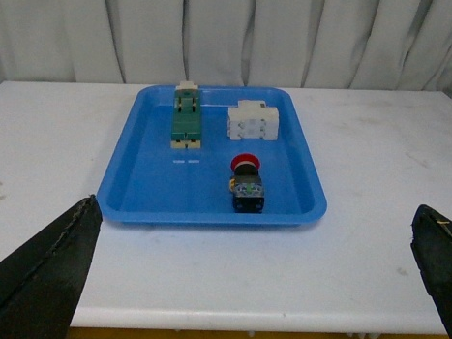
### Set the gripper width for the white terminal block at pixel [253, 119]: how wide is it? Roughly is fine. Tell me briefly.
In reality, the white terminal block at pixel [253, 119] is 7 centimetres wide.

